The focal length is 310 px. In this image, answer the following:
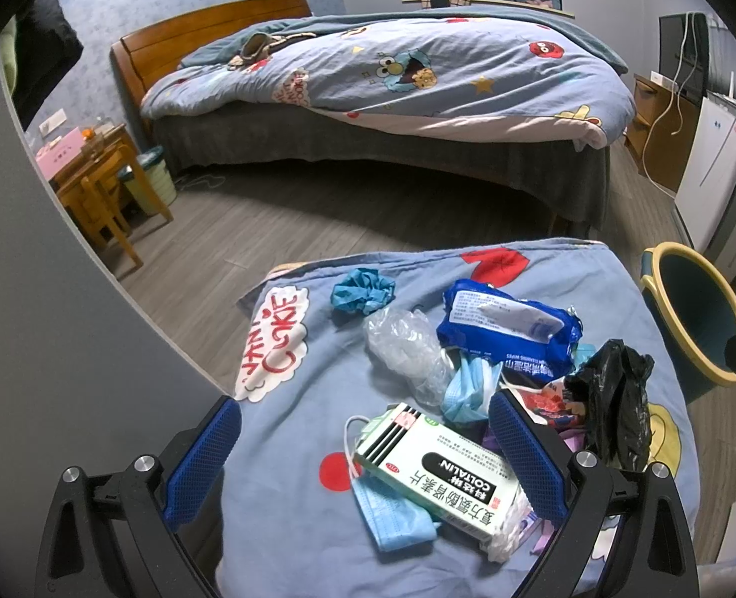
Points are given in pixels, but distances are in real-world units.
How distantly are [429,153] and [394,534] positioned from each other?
2.469 feet

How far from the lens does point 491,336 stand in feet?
0.871

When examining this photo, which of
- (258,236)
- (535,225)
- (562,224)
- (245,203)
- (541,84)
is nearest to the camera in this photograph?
(541,84)

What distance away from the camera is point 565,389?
21.1 centimetres

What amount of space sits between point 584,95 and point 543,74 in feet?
0.374

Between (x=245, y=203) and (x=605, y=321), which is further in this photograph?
(x=245, y=203)

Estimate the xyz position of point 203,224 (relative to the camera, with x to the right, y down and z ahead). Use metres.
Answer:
(-0.613, -0.282, 1.009)

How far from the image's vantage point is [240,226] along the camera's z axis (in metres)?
0.945

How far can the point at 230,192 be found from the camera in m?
1.133

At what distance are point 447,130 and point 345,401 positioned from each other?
0.542 meters

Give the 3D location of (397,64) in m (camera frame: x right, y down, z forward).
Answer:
(0.068, -0.546, 0.562)

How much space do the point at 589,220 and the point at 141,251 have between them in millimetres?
1517

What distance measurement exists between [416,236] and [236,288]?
492 millimetres

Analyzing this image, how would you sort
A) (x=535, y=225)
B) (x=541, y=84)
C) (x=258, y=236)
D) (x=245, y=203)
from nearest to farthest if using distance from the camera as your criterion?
1. (x=541, y=84)
2. (x=535, y=225)
3. (x=258, y=236)
4. (x=245, y=203)

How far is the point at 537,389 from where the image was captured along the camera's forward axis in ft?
0.781

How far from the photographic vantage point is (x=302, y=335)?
0.326 meters

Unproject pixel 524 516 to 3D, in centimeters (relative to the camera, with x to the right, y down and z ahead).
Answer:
(12.3, 16.8, 17.2)

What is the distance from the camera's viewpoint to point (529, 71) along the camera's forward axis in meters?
0.407

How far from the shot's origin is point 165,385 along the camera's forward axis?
0.227m

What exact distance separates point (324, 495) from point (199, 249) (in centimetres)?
92.9

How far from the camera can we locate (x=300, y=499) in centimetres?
22.1

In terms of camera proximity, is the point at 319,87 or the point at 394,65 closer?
the point at 394,65
